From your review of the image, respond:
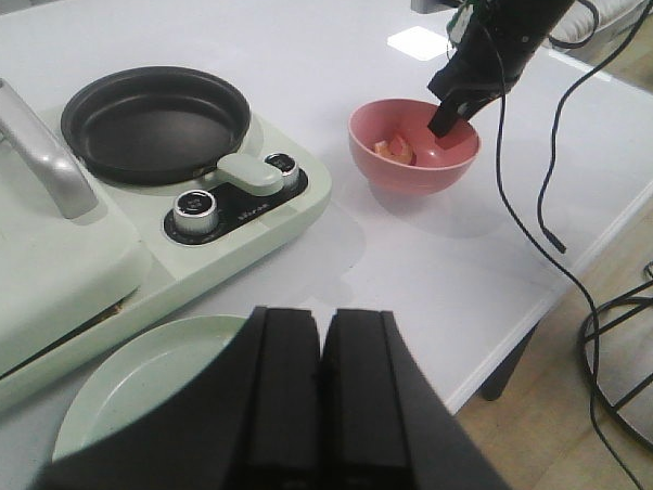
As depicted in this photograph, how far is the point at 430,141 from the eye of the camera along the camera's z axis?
0.58m

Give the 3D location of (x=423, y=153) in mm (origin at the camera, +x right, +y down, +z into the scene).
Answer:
(106, -101, 580)

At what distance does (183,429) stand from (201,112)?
1.643 ft

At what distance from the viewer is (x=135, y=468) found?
63 millimetres

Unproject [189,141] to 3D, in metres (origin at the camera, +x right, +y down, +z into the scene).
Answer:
(-0.129, -0.098, 0.498)

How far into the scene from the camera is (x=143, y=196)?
43.8 centimetres

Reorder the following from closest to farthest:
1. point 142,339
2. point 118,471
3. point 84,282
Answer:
point 118,471 < point 84,282 < point 142,339

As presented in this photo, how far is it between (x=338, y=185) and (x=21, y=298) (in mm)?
325

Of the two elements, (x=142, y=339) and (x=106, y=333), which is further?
(x=142, y=339)

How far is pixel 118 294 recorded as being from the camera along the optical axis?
350 millimetres

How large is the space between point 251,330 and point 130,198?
14.40 inches

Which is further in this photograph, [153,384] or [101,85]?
[101,85]

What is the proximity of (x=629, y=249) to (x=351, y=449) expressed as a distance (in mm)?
1902

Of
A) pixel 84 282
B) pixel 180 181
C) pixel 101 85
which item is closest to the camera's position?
pixel 84 282

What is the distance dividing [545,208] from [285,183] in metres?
0.29

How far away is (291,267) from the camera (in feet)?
1.57

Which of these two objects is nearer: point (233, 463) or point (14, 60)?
point (233, 463)

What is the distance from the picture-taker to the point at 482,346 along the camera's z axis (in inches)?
17.40

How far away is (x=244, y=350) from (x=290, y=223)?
13.72 inches

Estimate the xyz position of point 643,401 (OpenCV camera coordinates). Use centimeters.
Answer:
(78.7, 38.8, 134.7)

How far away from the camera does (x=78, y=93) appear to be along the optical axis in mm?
491

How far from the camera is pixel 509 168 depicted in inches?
23.92

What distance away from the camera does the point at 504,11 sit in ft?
1.44
